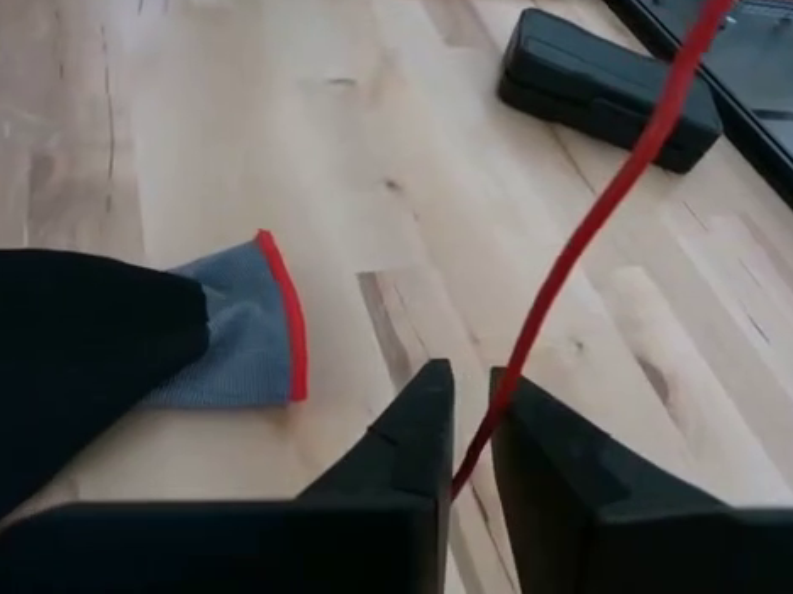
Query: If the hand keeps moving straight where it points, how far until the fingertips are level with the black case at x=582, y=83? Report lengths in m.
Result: 0.300 metres.
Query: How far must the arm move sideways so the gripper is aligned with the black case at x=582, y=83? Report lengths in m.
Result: Right 0.098 metres.
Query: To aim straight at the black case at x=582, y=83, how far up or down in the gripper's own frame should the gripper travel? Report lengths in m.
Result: Up 0.058 metres.
